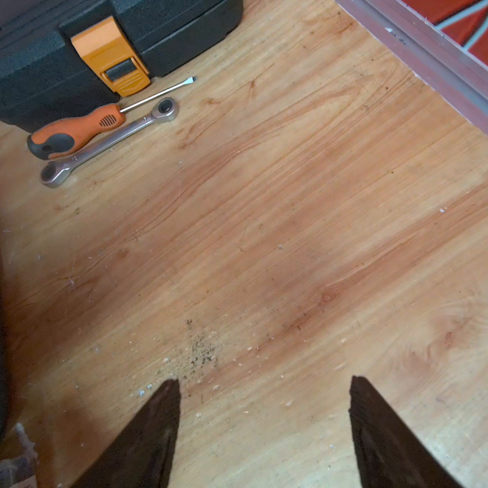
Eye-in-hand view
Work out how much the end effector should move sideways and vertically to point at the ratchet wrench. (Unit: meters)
Adjust 0.145 meters to the left and 0.051 meters up.
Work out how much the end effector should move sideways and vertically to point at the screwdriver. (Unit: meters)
Adjust 0.165 meters to the left and 0.063 meters up.
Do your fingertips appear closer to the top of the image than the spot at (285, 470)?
Yes.
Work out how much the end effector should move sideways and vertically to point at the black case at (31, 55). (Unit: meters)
Adjust 0.179 meters to the left and 0.112 meters up.
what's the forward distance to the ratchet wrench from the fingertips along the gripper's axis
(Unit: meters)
Roughly 0.193 meters.
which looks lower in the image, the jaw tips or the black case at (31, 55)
In the image, the jaw tips appear lower than the black case at (31, 55).
